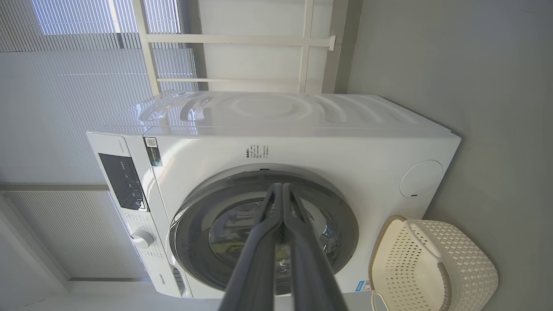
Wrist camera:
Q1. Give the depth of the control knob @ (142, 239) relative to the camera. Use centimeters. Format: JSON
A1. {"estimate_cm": 51.3}

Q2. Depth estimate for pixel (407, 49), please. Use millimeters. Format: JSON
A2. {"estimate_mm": 626}

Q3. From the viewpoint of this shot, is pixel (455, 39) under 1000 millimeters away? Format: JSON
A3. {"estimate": true}

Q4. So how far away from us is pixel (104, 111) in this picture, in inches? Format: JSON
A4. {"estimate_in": 44.5}

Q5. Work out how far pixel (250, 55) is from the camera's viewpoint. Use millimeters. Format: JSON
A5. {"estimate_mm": 1061}

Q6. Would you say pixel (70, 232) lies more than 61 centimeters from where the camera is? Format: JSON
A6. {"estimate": true}

